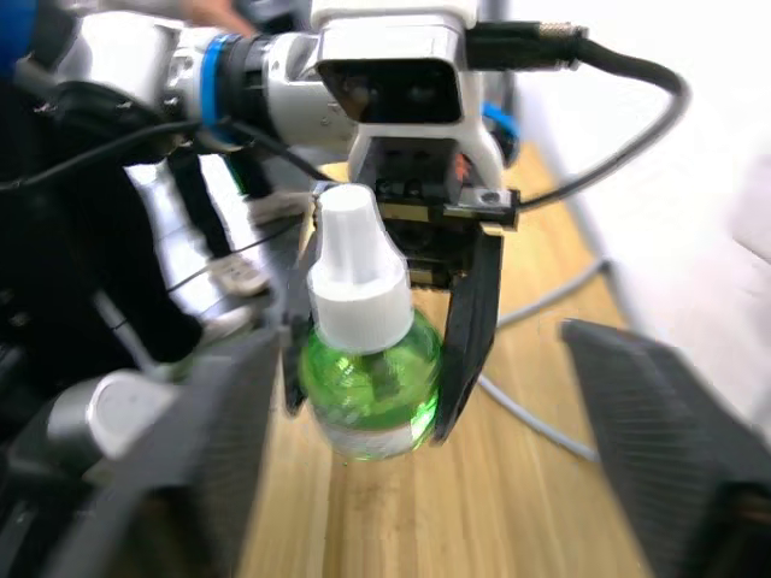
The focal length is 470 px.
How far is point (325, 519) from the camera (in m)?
0.299
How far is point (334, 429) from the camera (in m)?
0.129
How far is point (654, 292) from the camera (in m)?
0.368
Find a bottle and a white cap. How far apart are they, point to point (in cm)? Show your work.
Bottle: pixel (370, 360), depth ~ 11.8 cm
White cap: pixel (359, 277), depth ~ 11.0 cm
Difference in the image plane ~ 2.1 cm
Depth difference = 11.8 - 11.0 = 0.8 cm
Distance = sqrt(difference in the image plane**2 + depth difference**2) = sqrt(2.1**2 + 0.8**2) = 2.2 cm
